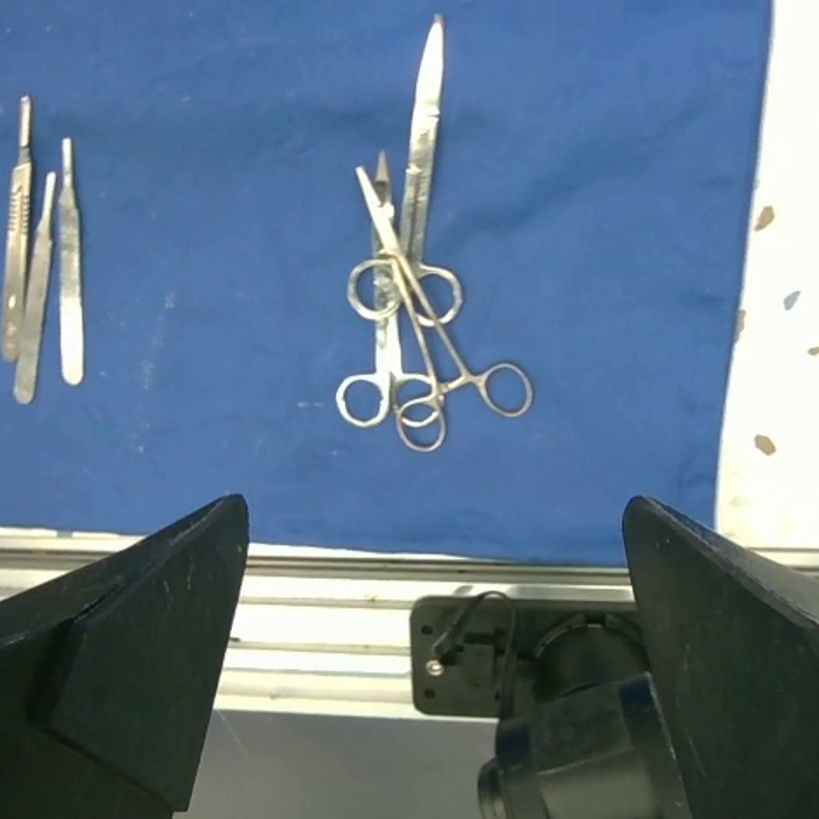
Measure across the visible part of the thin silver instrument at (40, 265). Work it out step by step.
Actual span ~ 12.5 cm
Edges: (22, 403), (53, 173)
Span in pixels = sqrt((53 - 22)**2 + (403 - 173)**2) = 232 px
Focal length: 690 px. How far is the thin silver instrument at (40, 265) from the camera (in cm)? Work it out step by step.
Distance = focal length * actual span / span in pixels = 690 * 12.5 / 232 = 37.2 cm
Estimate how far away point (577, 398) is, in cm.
34.5
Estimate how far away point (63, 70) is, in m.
0.326
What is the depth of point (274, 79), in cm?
31.7
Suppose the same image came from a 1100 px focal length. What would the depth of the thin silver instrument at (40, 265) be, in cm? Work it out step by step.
Distance = focal length * actual span / span in pixels = 1100 * 12.5 / 232 = 59.3 cm
